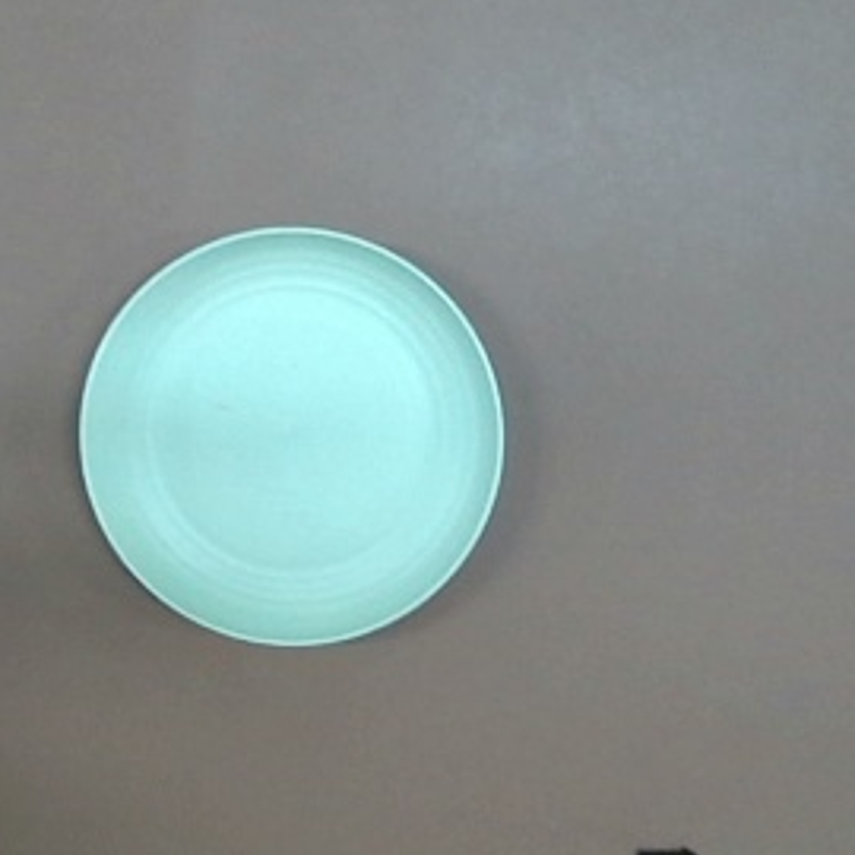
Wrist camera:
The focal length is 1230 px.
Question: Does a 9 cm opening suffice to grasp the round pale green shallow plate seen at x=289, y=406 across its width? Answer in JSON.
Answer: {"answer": false}

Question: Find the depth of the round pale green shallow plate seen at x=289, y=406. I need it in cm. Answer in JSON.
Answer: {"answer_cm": 66.2}

